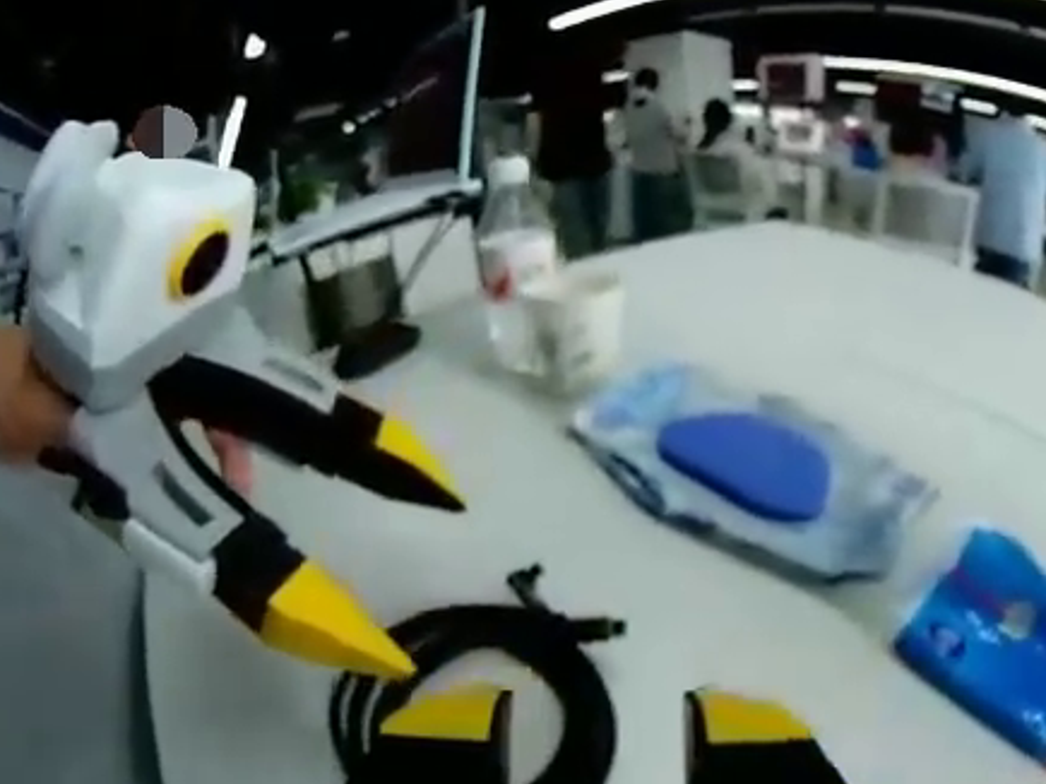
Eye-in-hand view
The estimated distance from the blue packet at (1011, 616) to the cup at (573, 309) is 308mm.
From where the picture was taken, the blue packet at (1011, 616) is about 161mm away.
The z-distance from the camera to the blue disc is 277mm.
In reality, the cup at (573, 309) is 62mm wide.
